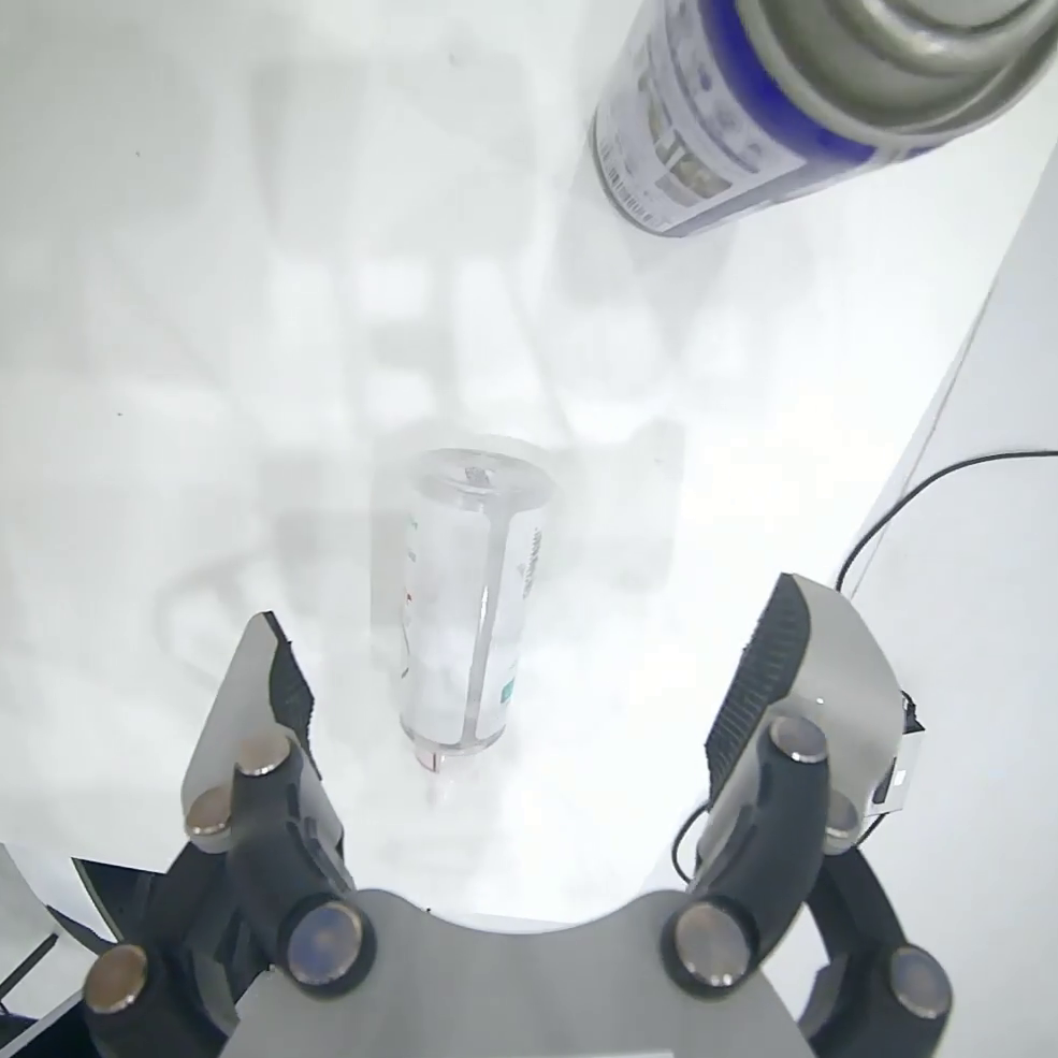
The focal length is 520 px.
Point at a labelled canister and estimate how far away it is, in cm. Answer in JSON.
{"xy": [475, 525], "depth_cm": 14.5}
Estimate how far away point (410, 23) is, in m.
0.114
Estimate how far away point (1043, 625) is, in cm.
90.7
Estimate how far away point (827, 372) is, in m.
0.153
